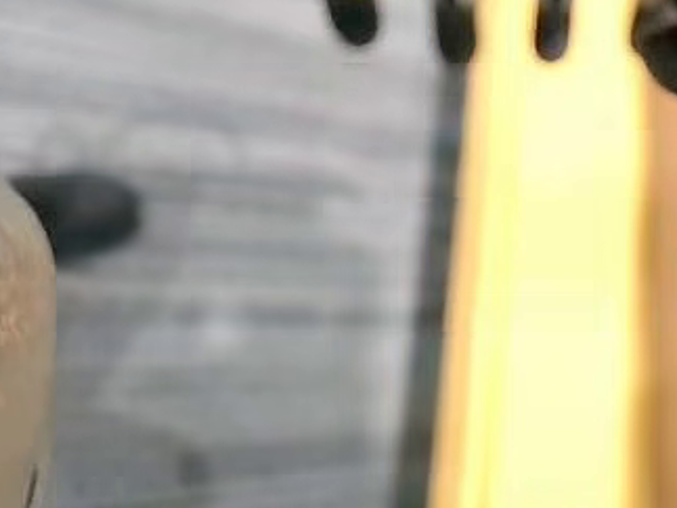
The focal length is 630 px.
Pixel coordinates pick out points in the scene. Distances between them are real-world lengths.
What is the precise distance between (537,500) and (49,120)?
0.453m

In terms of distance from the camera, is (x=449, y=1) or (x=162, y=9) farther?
(x=162, y=9)

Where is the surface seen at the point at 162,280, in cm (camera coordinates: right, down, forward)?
(-13.6, 1.9, 55.9)

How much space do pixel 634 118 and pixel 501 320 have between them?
0.668 ft

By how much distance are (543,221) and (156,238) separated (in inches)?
12.24

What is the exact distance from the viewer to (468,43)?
0.174 metres

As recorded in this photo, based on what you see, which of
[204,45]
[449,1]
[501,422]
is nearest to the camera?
[449,1]

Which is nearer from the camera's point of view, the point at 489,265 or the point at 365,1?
the point at 365,1

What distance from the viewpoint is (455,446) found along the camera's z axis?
1.537ft

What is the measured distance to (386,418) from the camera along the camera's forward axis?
0.619 meters

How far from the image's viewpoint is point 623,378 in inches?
18.27

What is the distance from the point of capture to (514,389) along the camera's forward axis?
1.439ft

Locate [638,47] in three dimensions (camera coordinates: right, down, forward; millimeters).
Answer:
(35, -24, 68)

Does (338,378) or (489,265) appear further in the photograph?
(338,378)

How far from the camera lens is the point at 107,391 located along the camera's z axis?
1.799 ft

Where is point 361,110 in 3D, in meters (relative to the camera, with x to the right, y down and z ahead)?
(0.022, -0.137, 0.610)

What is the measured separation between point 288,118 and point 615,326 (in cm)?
33.6

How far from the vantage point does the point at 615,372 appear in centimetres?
46.1

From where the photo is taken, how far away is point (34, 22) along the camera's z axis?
1.734 feet

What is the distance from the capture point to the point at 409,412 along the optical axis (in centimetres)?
62.6

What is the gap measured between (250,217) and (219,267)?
49 millimetres

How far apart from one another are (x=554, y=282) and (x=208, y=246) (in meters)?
0.289

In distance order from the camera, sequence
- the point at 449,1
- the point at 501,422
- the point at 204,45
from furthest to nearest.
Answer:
the point at 204,45
the point at 501,422
the point at 449,1
